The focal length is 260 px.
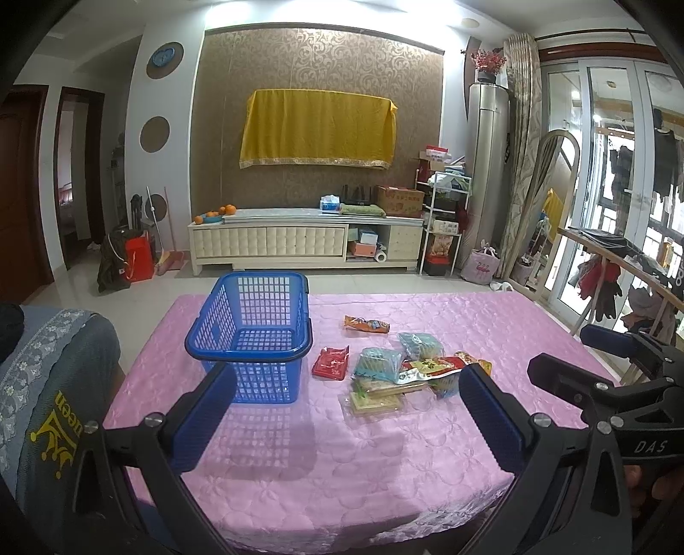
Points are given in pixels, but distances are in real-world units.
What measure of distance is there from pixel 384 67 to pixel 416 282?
1.784 m

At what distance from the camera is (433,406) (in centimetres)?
36.9

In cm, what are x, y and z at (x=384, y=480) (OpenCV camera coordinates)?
(4.6, 23.5, 25.6)

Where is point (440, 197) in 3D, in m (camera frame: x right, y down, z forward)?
(0.681, -0.673, 1.750)

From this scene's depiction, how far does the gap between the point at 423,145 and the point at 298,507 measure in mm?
2320

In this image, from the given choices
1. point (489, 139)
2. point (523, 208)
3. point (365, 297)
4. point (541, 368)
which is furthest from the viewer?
point (523, 208)

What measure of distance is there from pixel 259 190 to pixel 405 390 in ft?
6.175

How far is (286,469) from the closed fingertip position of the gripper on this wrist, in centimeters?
23.9

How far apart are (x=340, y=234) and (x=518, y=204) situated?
1.498 metres

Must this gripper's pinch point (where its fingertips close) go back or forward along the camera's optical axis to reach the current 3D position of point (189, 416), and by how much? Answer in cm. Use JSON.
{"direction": "back", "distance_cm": 6.4}

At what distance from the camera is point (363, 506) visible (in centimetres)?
22.3

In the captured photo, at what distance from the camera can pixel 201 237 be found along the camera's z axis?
5.171 ft

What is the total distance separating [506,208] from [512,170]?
0.339m

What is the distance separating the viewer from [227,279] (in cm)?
48.7

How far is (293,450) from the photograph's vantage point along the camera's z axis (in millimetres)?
287

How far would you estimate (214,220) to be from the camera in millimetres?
1580

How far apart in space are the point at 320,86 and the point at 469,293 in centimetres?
183.7

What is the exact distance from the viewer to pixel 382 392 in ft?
1.231

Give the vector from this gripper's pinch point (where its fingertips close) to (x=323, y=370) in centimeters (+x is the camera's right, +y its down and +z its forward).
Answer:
(-3.8, 10.1, 29.4)

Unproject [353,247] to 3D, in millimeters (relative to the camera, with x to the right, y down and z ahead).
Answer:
(47, -295, 1861)

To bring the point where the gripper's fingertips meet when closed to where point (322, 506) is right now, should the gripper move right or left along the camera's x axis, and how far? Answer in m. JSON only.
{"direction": "left", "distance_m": 0.028}

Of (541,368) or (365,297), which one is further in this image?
(365,297)

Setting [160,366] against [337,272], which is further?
[337,272]

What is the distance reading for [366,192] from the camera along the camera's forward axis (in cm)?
198.1

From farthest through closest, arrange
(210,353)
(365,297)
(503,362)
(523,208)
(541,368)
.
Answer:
(523,208) → (365,297) → (503,362) → (210,353) → (541,368)

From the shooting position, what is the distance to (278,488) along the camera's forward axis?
0.771ft
